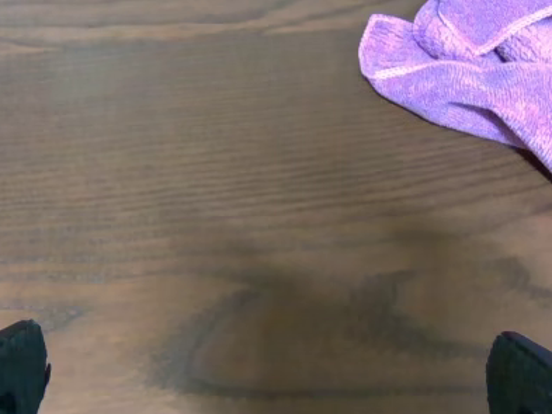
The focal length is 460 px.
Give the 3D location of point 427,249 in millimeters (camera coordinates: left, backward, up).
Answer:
(-77, -235, -21)

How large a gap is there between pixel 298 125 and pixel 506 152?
0.122 meters

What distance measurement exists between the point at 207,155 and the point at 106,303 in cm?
9.7

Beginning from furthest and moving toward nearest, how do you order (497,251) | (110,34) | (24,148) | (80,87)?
(110,34), (80,87), (24,148), (497,251)

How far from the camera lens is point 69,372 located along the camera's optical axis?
19.9 cm

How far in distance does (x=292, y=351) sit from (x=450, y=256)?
0.307 ft

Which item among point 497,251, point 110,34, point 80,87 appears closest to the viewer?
point 497,251

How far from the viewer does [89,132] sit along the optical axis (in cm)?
26.3

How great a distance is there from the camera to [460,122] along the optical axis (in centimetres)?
26.2

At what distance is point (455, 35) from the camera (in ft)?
0.925

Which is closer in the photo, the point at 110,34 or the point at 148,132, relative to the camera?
the point at 148,132

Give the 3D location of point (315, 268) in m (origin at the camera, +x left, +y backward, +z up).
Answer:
(-0.019, -0.227, -0.031)

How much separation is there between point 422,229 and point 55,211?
0.193m

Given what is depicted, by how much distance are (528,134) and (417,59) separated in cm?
8.8

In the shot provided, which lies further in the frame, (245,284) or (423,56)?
(423,56)

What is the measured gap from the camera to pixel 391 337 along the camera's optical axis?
0.695 feet

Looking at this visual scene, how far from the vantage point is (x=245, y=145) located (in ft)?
0.861

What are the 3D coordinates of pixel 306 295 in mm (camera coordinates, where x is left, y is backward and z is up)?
(-15, -220, -42)

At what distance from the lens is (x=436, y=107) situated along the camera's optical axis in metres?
0.258

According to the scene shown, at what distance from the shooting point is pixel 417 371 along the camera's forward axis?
0.205 meters

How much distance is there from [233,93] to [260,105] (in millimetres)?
20

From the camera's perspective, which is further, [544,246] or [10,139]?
[10,139]

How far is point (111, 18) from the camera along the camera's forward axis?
1.031 feet
